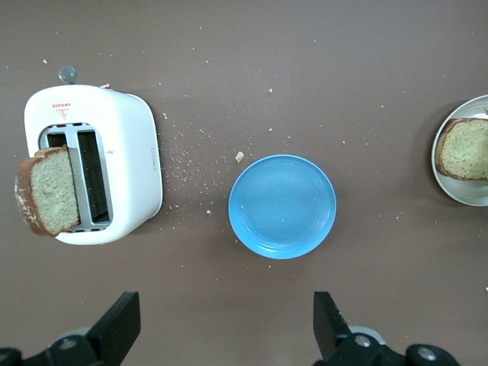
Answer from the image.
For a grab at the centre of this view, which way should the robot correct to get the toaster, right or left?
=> left
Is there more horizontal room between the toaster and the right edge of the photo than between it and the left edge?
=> yes
